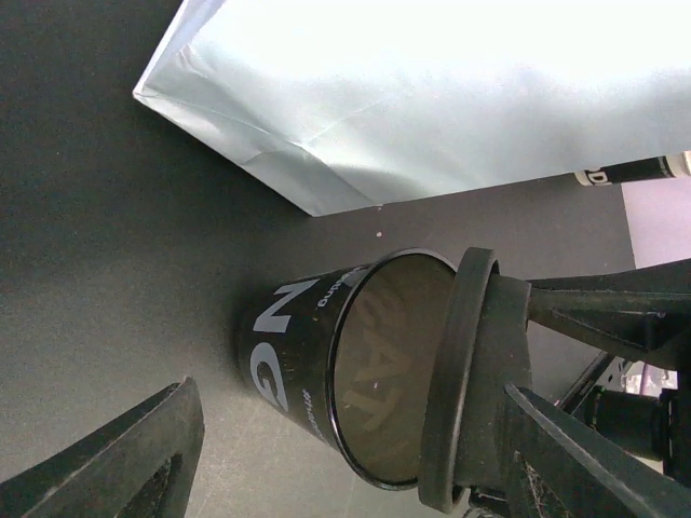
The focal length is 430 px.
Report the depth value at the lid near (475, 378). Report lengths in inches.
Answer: 4.5 inches.
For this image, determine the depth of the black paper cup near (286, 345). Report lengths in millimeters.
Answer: 161 millimeters.
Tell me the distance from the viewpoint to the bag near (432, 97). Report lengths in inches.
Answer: 5.5 inches.
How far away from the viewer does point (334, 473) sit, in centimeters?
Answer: 24.5 centimeters.
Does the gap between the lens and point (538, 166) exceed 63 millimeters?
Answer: Yes.
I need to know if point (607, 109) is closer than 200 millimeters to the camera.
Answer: Yes.
